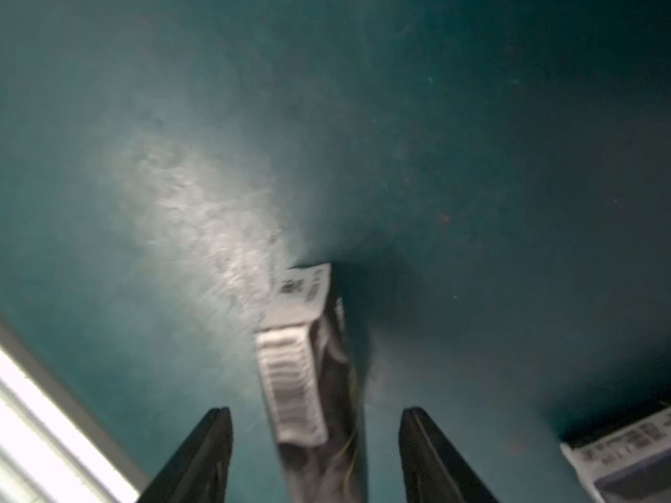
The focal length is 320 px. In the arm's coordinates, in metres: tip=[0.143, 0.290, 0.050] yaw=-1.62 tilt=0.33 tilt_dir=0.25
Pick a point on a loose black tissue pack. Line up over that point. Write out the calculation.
Loose black tissue pack: at (309, 365)
Spot straight below the gripper: (301, 435)
Offset right in the image: about 0.003 m
Offset up in the image: about 0.027 m
Image right, in the arm's axes = (cos(yaw), sin(yaw)) = (cos(-1.62), sin(-1.62)) = (-0.049, -0.999)
Image up, in the arm's axes = (-sin(yaw), cos(yaw)) = (0.999, -0.049)
Move = offset right * image right + offset up * image up = 0.003 * (-0.049, -0.999) + 0.027 * (0.999, -0.049) = (0.027, -0.004) m
Goal = tip + move = (0.143, 0.290) + (0.027, -0.004) = (0.170, 0.286) m
Distance to move = sqrt(0.027^2 + (-0.004)^2) = 0.027 m
Already lined up (within 0.02 m)? 0.027 >= 0.02, so no
